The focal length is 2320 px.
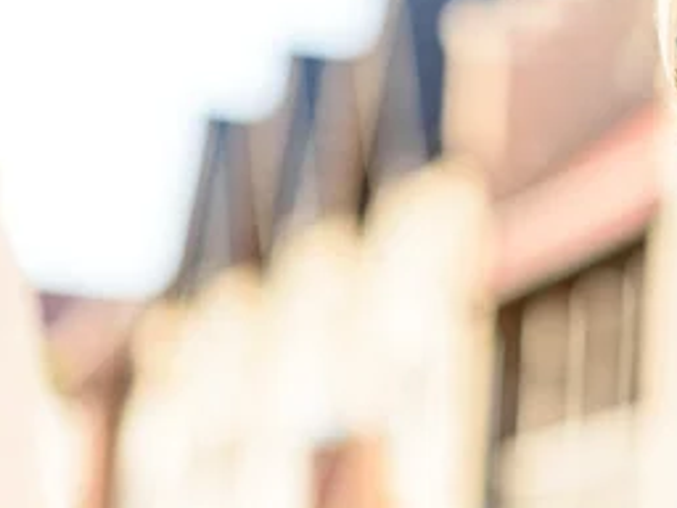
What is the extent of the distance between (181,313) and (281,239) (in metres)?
5.04

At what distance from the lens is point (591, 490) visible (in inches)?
679

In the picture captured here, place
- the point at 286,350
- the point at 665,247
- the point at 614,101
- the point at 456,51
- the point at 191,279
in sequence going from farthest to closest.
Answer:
the point at 191,279
the point at 286,350
the point at 456,51
the point at 614,101
the point at 665,247

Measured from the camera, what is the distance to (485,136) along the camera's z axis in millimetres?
21517

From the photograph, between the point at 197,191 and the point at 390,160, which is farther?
the point at 197,191

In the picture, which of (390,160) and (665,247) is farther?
(390,160)

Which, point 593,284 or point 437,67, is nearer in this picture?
point 593,284

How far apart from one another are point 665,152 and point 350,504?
149 inches

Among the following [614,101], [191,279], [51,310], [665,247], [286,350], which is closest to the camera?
[665,247]

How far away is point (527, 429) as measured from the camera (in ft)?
63.2

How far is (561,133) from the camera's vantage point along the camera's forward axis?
20116mm

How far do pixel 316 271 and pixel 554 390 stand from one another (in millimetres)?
8198

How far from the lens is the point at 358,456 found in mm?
17269

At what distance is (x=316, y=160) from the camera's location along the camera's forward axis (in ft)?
88.9

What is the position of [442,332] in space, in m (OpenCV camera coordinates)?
(0.96, 0.72, 21.29)

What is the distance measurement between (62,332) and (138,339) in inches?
165

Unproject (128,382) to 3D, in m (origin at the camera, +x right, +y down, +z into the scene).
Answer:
(-3.24, 1.98, 36.19)

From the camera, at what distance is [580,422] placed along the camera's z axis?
17.8 meters

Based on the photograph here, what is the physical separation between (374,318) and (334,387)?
2.32 meters

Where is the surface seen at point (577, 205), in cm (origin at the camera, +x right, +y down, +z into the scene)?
(185, -38, 1785)

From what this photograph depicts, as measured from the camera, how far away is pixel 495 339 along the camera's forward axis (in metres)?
20.2

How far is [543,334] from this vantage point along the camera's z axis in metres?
19.2

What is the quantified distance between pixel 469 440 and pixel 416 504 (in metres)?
0.98
